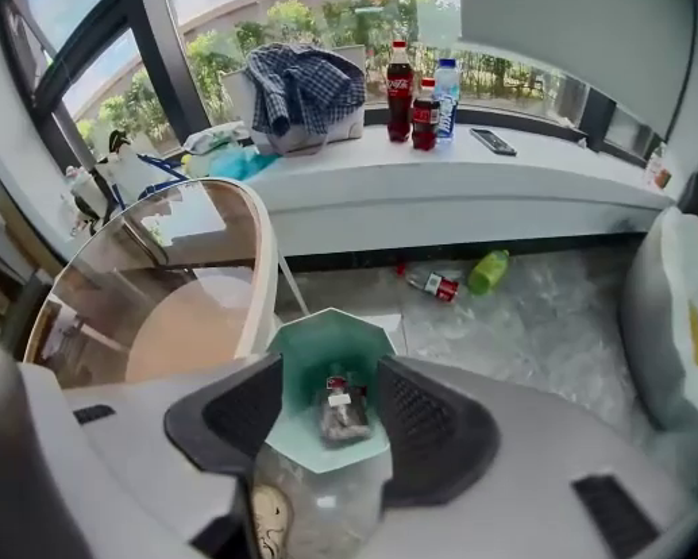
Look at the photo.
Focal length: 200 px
| the red can @ column 435, row 282 depth estimate | 24.1 inches |
| pixel column 450, row 342 depth (from camera) | 21.9 inches |
| the green bottle @ column 490, row 272 depth (from camera) | 22.3 inches |
| pixel column 362, row 207 depth value | 18.7 inches |
| distance from camera to pixel column 394, row 317 | 24.0 inches |
| excess range of pixel column 498, row 181 relative to pixel column 350, row 77 | 3.9 inches |
| pixel column 466, row 97 vs pixel column 392, row 114 closest | Pixel column 392, row 114 |
